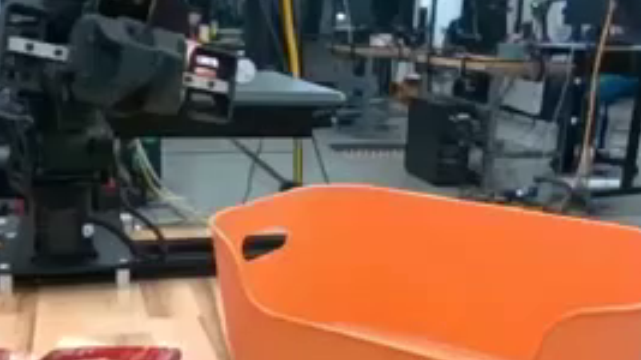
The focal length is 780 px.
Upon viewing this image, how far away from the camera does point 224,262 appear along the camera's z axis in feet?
1.587

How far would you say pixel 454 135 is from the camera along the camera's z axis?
478.6cm

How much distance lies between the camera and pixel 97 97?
554 millimetres

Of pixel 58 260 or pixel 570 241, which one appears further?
pixel 58 260

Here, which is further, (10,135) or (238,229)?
(10,135)

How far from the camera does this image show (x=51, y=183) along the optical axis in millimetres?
701

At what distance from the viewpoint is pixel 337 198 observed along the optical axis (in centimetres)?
62.3

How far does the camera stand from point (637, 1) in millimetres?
4549

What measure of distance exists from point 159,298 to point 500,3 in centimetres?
452.8

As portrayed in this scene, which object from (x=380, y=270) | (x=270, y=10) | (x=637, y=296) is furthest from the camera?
(x=270, y=10)

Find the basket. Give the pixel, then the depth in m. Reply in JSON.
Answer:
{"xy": [469, 310], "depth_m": 0.576}

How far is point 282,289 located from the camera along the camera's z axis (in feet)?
1.956

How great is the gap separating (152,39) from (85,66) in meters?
0.056

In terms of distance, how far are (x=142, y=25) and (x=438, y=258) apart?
282 millimetres

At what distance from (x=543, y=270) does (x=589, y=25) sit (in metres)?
4.387

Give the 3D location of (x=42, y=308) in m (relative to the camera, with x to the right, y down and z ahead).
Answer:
(-0.239, 0.109, 0.643)

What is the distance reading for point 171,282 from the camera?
73.4 centimetres

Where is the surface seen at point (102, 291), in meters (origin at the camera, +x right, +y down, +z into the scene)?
(-0.200, 0.102, 0.692)
